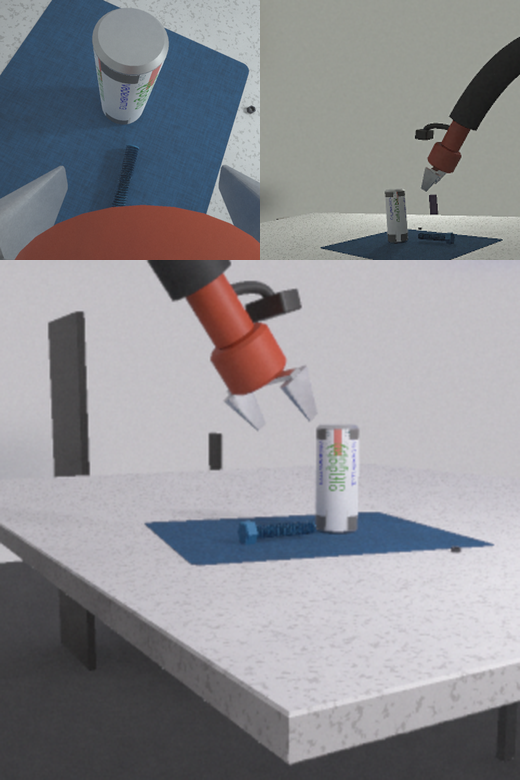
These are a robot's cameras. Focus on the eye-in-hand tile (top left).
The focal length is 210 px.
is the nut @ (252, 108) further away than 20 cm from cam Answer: Yes.
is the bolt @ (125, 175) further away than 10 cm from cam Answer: Yes.
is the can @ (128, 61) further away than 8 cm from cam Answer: Yes.
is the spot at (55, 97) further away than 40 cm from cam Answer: No.
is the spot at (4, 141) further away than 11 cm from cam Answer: Yes.
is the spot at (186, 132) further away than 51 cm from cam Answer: No.
